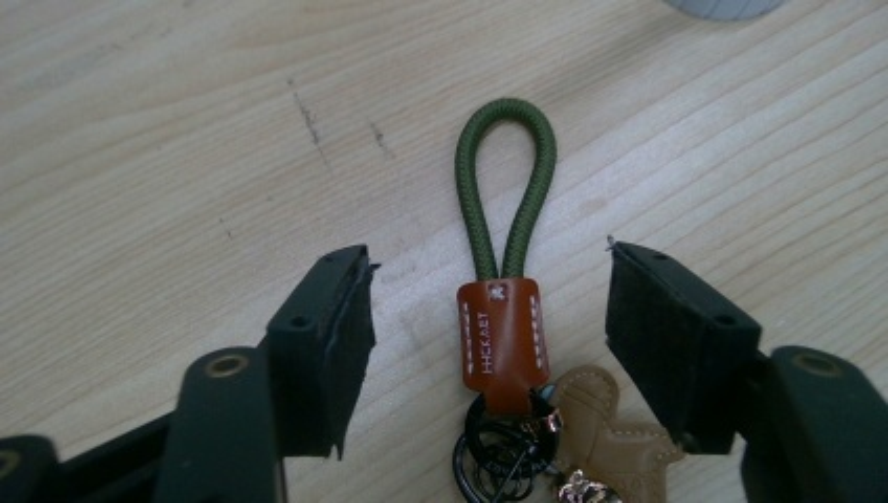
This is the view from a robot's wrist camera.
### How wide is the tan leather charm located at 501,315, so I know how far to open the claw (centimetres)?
2.3 centimetres.

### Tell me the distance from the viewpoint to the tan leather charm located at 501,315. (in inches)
5.3 inches.

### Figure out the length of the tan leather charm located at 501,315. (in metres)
0.039 metres.

